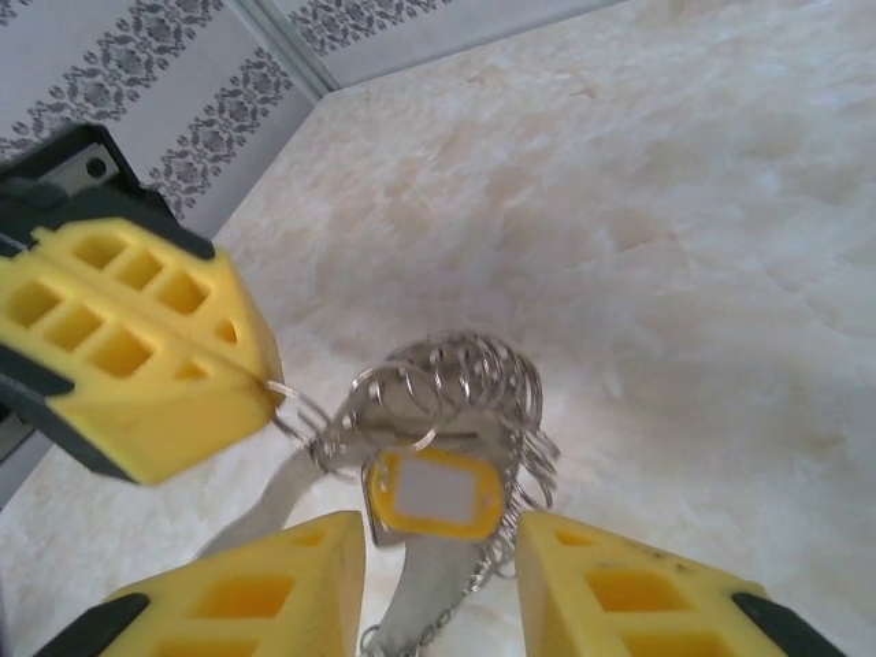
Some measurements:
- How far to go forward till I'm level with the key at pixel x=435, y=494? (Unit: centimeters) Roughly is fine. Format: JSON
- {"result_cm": 3}
